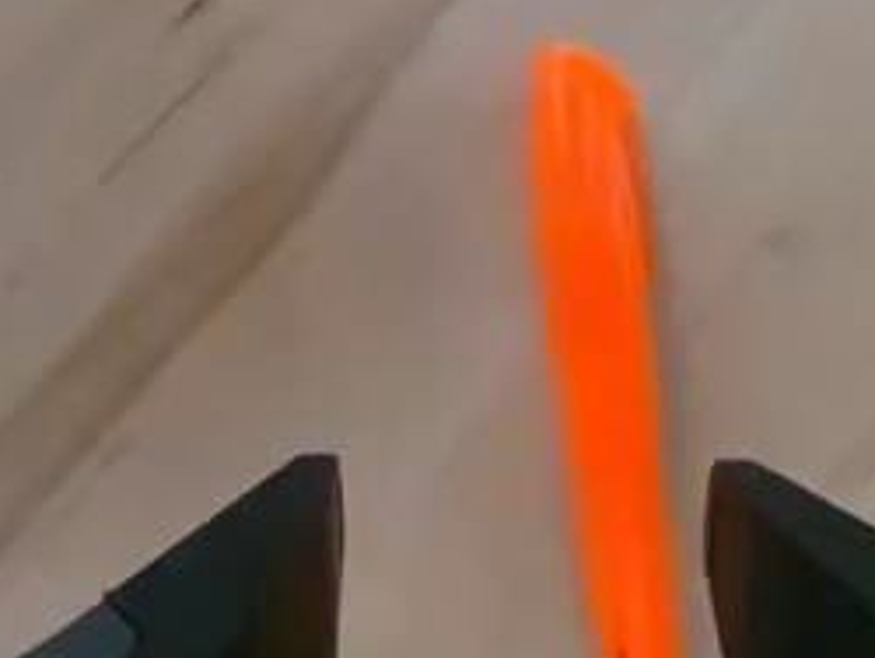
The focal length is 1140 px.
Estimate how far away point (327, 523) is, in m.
0.091
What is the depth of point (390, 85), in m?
0.139
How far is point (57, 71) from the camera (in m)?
0.132
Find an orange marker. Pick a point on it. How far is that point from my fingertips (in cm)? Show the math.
Where the fingertips would meet: at (546, 521), depth: about 11.0 cm
Orange marker: at (593, 229), depth: about 14.1 cm
Forward = object depth - fingertip depth = 14.1 - 11.0 = 3.1 cm
Right of the fingertips: about 0.9 cm
Down from the fingertips: about -3.1 cm
Total distance = sqrt(forward^2 + right^2 + down^2) = sqrt(3.1^2 + 0.9^2 + (-3.1)^2) = 4.5 cm
